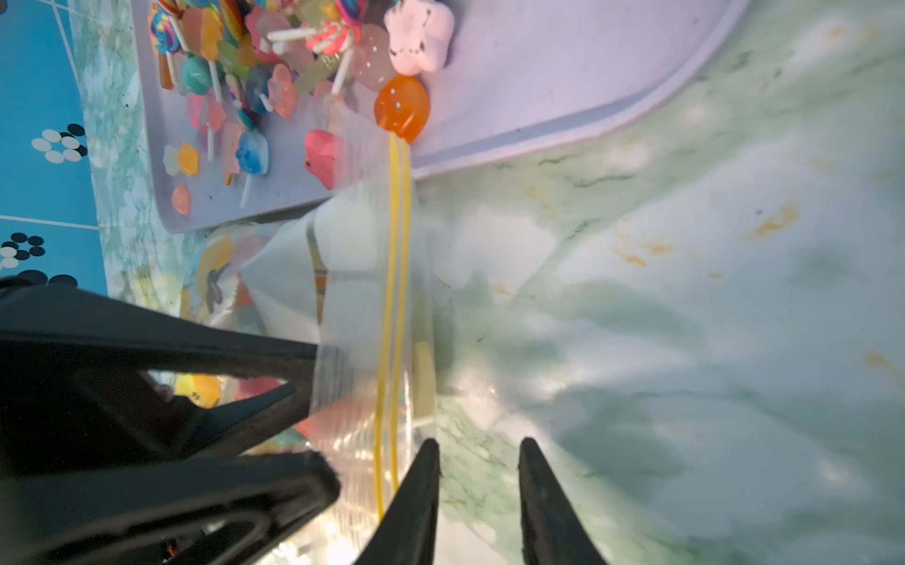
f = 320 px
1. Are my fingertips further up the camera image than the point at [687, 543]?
Yes.
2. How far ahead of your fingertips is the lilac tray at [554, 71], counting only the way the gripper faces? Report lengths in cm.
Around 4.5 centimetres to go.
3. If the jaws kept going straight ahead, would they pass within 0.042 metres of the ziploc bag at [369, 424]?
yes
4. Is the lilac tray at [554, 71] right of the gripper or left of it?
The answer is right.
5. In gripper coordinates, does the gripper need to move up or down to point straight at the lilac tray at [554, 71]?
Move the gripper up.
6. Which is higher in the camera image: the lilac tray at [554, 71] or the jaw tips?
The lilac tray at [554, 71] is higher in the camera image.
